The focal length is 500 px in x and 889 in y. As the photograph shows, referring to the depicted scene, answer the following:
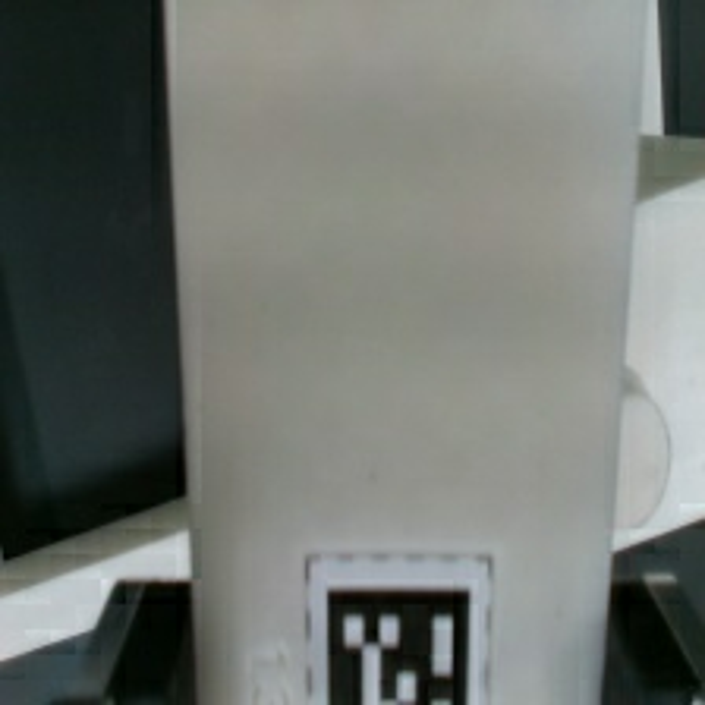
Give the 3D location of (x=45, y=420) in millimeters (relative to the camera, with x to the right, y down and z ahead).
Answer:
(-172, 23, 275)

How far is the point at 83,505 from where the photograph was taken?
0.923 feet

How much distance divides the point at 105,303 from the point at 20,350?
1.98 inches

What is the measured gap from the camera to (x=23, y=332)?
10.61 inches

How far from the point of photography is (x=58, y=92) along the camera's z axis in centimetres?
25.3

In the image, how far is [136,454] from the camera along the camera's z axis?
0.280 meters

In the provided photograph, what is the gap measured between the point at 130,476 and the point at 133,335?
0.152 feet

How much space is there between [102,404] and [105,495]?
3.0 cm

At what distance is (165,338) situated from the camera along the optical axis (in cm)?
27.2

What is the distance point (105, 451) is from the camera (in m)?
0.278

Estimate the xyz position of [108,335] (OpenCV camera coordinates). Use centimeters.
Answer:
(-13.4, -0.4, 27.0)

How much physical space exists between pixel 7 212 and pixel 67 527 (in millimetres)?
101

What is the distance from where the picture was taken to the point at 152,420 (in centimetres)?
27.8

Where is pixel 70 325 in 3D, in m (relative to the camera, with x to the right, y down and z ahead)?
(-0.154, -0.006, 0.269)

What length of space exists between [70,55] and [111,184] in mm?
40

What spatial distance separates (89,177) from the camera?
0.258m

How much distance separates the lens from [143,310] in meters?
0.269

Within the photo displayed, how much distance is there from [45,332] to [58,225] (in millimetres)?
34
